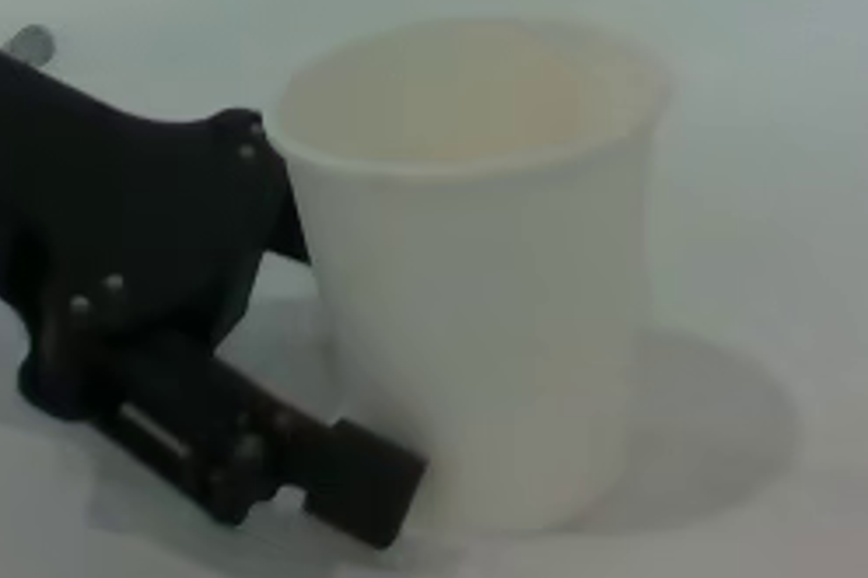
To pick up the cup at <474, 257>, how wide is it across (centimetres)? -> 6.0
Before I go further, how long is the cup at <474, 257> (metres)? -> 0.097
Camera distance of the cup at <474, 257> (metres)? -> 0.359
